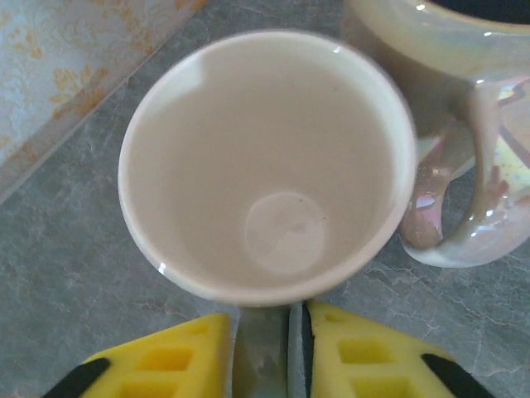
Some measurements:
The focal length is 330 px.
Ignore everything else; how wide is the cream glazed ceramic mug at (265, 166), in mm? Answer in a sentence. A gripper closing on the cream glazed ceramic mug at (265, 166) needs an opening of about 74 mm.
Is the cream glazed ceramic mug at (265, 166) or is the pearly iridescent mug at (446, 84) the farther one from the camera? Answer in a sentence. Between the cream glazed ceramic mug at (265, 166) and the pearly iridescent mug at (446, 84), the more distant from the lens is the cream glazed ceramic mug.
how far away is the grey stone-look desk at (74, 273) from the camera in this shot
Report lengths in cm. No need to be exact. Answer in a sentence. Relative to the camera, the grey stone-look desk at (74, 273) sits at a depth of 20 cm.
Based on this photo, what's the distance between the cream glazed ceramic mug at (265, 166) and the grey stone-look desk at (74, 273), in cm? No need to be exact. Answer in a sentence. Measured in 3D, the distance from the cream glazed ceramic mug at (265, 166) to the grey stone-look desk at (74, 273) is 15 cm.
